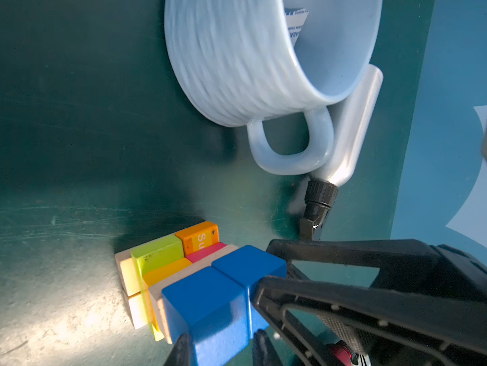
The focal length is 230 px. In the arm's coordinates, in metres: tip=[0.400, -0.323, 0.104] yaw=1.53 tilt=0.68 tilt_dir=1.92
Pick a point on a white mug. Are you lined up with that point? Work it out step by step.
White mug: at (247, 80)
Going straight down, the gripper lands at: (204, 327)
Error right in the image ~ 0.036 m
Error up in the image ~ 0.105 m
Image right, in the arm's axes = (cos(yaw), sin(yaw)) = (cos(1.53), sin(1.53)) = (0.041, 0.999)
Image up, in the arm's axes = (-sin(yaw), cos(yaw)) = (-0.999, 0.041)
Move = error right * image right + error up * image up = 0.036 * (0.041, 0.999) + 0.105 * (-0.999, 0.041) = (-0.103, 0.040) m
New position = tip + move = (0.400, -0.323) + (-0.103, 0.040) = (0.297, -0.283) m
Distance to move = sqrt((-0.103)**2 + 0.040**2) = 0.110 m
Lined up (within 0.02 m)? 0.110 >= 0.02, so no
